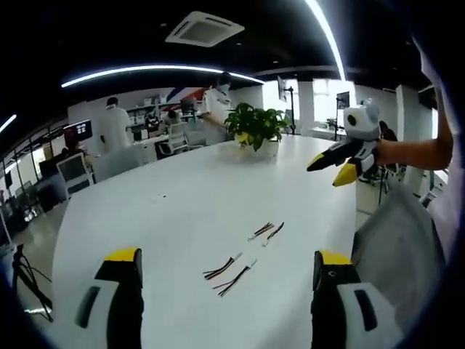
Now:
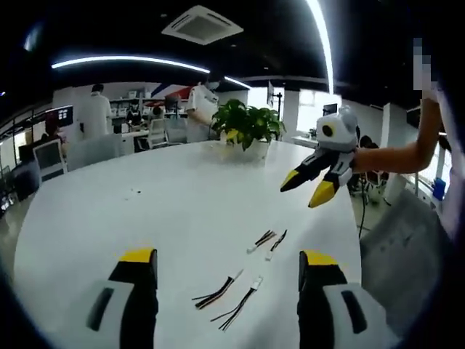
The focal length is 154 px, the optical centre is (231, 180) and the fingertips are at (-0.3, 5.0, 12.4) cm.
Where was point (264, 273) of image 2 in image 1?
[259, 255]
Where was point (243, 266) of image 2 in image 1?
[243, 250]
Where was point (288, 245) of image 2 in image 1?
[284, 235]
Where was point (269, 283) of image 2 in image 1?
[263, 263]
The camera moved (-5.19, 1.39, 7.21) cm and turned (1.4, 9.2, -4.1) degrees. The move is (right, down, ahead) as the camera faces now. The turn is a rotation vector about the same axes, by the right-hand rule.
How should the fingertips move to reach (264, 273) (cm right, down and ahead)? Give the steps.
In image 1: (259, 255)
Lens distortion: too large to triangulate
Estimated depth: about 20.7 cm
Right of the camera: about 5.2 cm
Down from the camera: about 14.5 cm
From the fingertips = (right, down, depth) - fingertips = (5.2, 14.5, 20.7) - (-0.3, 5.0, 12.4) = (5.5, 9.5, 8.3) cm
Is that point where the fingertips would close? no
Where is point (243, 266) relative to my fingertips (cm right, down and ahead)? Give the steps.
In image 1: (243, 250)
Lens distortion: significant, but it mostly cancels in the depth
With the camera's turn undone = (243, 250) rotated by (-1.4, -9.2, 4.1) degrees = (213, 255)
Parallax in x = 213 - 243 = -30 px
Pixels from centre = 213 - 231 = -18 px
Depth = (focal length * move right - pixels from centre * move ahead) / parallax = (154 * (-5.19) - (-18) * 7.21) / (-30) = (-799.26 - (-129.78)) / (-30) = -669.48 / (-30) = 22.3 cm
Right of the camera: about 1.9 cm
Down from the camera: about 13.9 cm
From the fingertips = (right, down, depth) - fingertips = (1.9, 13.9, 22.3) - (-0.3, 5.0, 12.4) = (2.2, 8.9, 9.9) cm
Is that point where the fingertips would close? no
